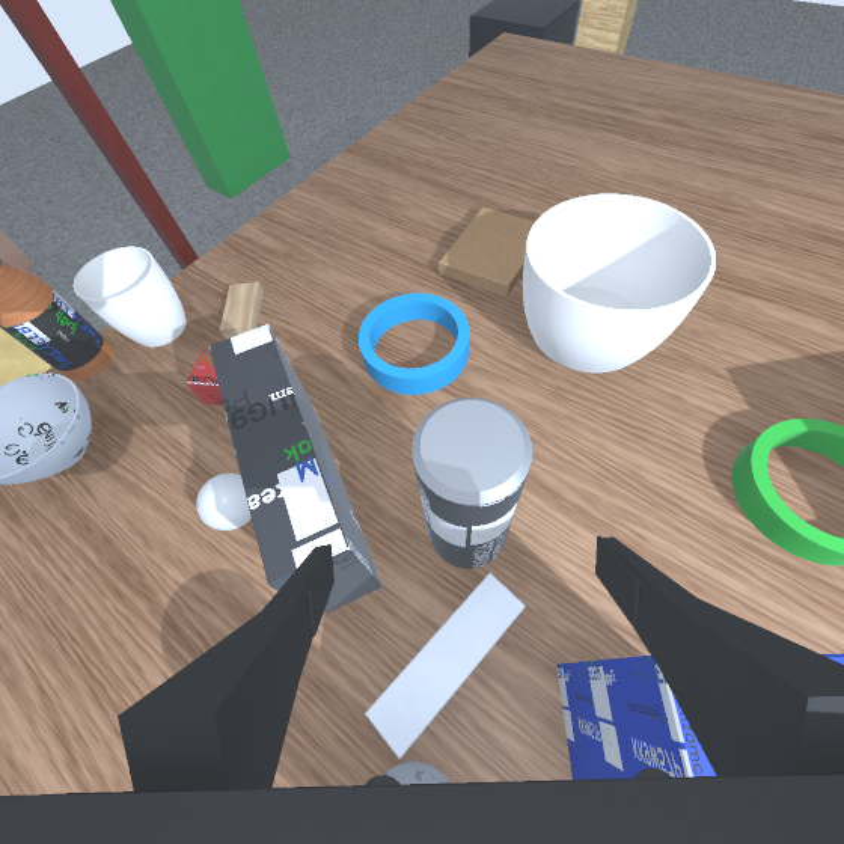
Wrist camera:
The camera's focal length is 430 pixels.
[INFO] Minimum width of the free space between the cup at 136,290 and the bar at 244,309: 4.0 cm
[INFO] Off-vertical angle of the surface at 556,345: 14°
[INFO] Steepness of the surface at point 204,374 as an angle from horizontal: 0°
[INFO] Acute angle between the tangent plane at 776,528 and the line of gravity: 1°
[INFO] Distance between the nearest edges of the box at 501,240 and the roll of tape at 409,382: 4.8 cm
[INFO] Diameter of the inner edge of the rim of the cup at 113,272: 6.4 cm
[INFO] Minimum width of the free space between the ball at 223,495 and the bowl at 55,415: 11.1 cm
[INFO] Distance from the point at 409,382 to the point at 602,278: 21.0 cm
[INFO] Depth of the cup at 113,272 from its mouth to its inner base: 6.3 cm
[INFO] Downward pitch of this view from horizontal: 59°
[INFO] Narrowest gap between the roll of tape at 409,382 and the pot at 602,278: 4.8 cm
